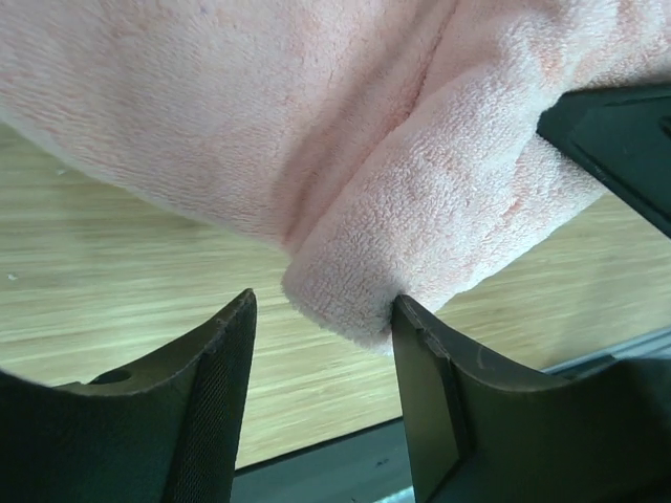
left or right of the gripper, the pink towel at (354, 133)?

Right, judging by the image.

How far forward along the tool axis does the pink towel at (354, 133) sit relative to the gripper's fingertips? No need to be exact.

Around 6 cm to go.

